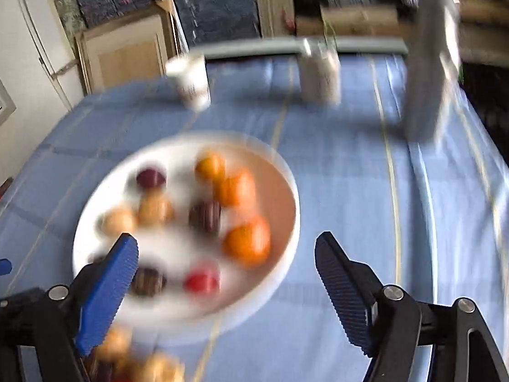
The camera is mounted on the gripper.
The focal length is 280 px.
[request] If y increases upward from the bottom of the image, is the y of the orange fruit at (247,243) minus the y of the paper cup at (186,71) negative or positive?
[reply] negative
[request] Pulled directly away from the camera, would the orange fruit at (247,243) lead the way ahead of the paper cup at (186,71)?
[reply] no
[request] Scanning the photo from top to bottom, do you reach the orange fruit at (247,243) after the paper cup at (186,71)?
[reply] yes
